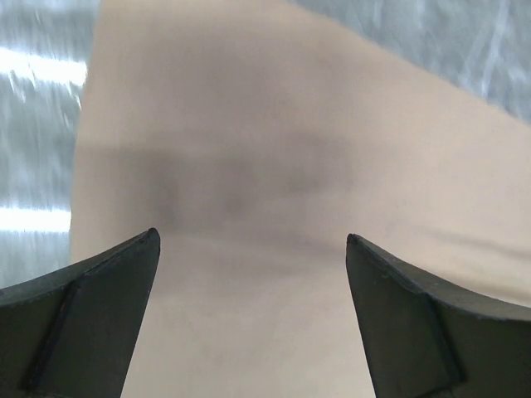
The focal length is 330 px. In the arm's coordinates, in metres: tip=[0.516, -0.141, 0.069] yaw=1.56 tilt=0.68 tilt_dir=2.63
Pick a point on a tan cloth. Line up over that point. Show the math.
Tan cloth: at (247, 128)
Spot straight below the gripper: (225, 209)
Gap right in the image ≈ 0.014 m
Gap up in the image ≈ 0.046 m
Image right, in the arm's axes = (cos(yaw), sin(yaw)) = (cos(1.56), sin(1.56)) = (0.011, 1.000)
Image up, in the arm's axes = (-sin(yaw), cos(yaw)) = (-1.000, 0.011)
Move = gap right · image right + gap up · image up = 0.014 · (0.011, 1.000) + 0.046 · (-1.000, 0.011) = (-0.046, 0.015) m
Target = tip + move = (0.516, -0.141) + (-0.046, 0.015) = (0.470, -0.126) m
Length of the move = √((-0.046)² + 0.015²) = 0.048 m
Lined up already (within 0.02 m)? 0.048 ≥ 0.02, so no
